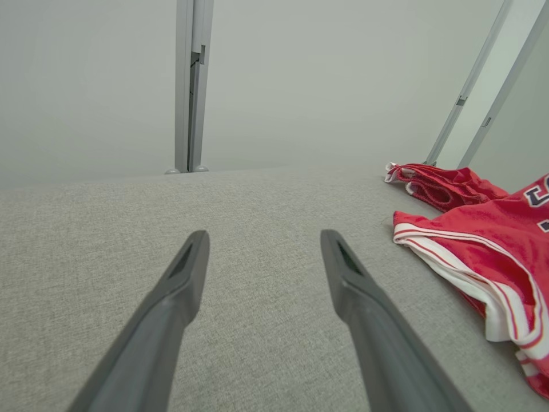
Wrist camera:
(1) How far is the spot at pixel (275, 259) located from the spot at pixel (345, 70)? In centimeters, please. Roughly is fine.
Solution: Best guess: 65 centimeters.
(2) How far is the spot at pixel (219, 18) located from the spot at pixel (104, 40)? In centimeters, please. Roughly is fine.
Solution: Best guess: 21 centimeters.
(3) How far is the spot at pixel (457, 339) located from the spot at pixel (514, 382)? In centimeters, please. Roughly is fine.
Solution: Best guess: 4 centimeters.
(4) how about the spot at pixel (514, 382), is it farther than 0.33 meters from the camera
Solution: no
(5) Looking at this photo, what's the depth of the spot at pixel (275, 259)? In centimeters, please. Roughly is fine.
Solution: About 24 centimeters from the camera.
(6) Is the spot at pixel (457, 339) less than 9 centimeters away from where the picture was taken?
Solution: no
